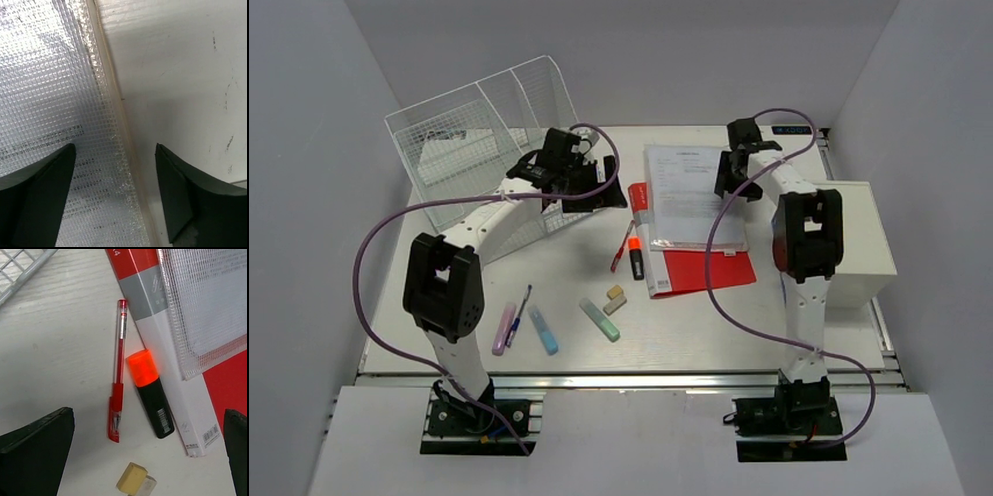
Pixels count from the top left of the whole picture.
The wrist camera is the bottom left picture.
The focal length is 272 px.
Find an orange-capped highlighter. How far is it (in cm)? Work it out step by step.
Position in the image: (150, 395)
Endpoints: (140, 398), (163, 390)
Span in the image = √((163 − 140)² + (398 − 390)²) = 24 px
True span ≈ 2.7 cm
Distance from the camera = focal length × true span ÷ span in the image = 272 × 2.7 ÷ 24 = 30.6 cm
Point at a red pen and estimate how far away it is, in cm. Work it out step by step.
Position in the image: (119, 364)
Endpoints: (112, 441), (124, 299)
Span in the image = √((124 − 112)² + (441 − 299)²) = 143 px
True span ≈ 14.7 cm
Distance from the camera = focal length × true span ÷ span in the image = 272 × 14.7 ÷ 143 = 28.0 cm
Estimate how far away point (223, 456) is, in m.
0.387
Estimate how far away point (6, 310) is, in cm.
22.4
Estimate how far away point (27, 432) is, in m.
0.104
